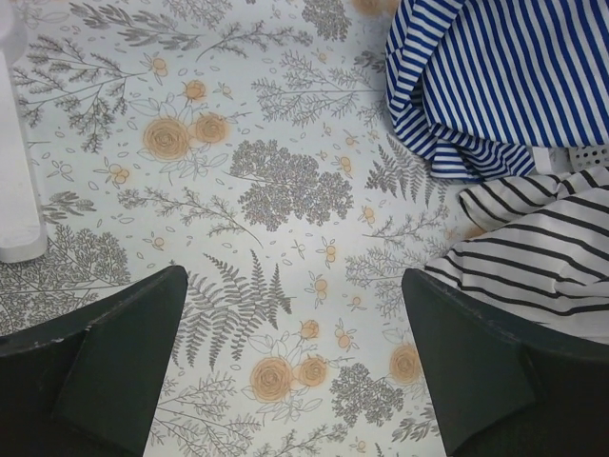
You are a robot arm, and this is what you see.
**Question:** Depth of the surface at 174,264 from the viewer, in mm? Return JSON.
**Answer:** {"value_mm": 324}

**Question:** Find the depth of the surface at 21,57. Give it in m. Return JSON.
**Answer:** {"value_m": 0.302}

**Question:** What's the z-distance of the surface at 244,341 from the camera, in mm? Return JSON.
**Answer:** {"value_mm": 336}

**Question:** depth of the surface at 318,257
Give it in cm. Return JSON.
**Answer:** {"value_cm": 37.1}

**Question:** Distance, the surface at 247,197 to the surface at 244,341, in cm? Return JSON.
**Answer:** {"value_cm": 13.2}

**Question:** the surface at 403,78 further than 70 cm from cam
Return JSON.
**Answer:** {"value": false}

